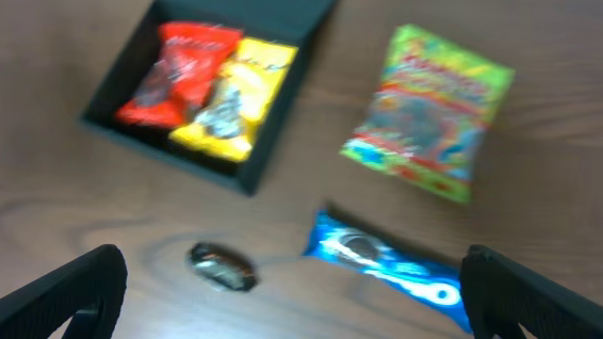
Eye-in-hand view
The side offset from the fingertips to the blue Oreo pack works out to 128 mm to the right.
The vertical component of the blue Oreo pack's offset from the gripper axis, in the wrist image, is 182 mm down.
